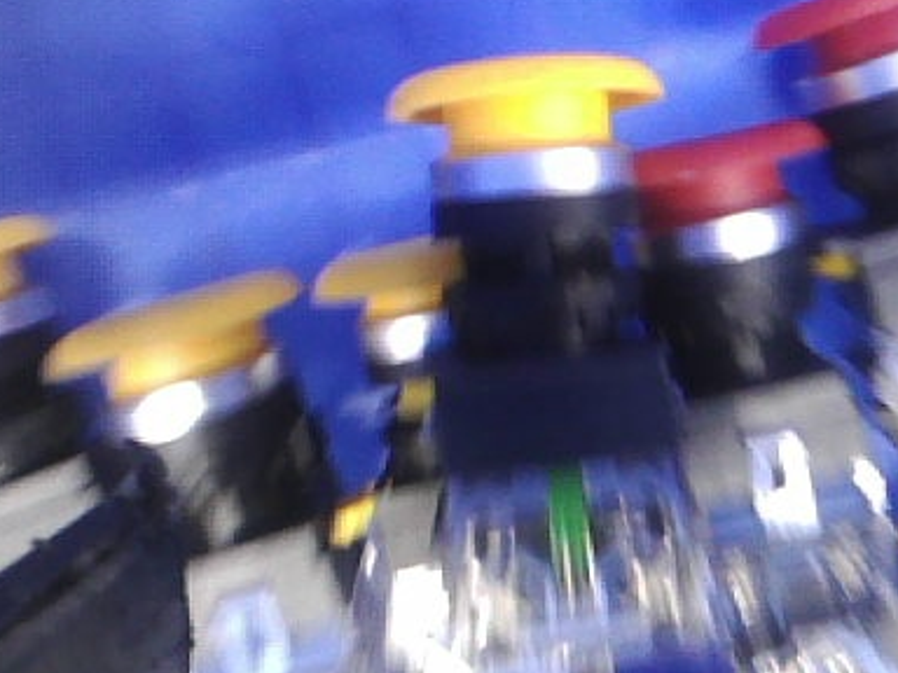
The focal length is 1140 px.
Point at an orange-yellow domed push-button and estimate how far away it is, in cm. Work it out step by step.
Pixel: (204, 332)
Endpoints: (164, 300), (186, 379)
Apparent span = sqrt((186 - 164)^2 + (379 - 300)^2) = 82 px
True span ≈ 1.2 cm
Depth = focal length * true span / apparent span = 1140 * 1.2 / 82 = 16.7 cm
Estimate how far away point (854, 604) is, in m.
0.173
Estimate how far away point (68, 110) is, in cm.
19.6
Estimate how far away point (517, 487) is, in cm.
14.2
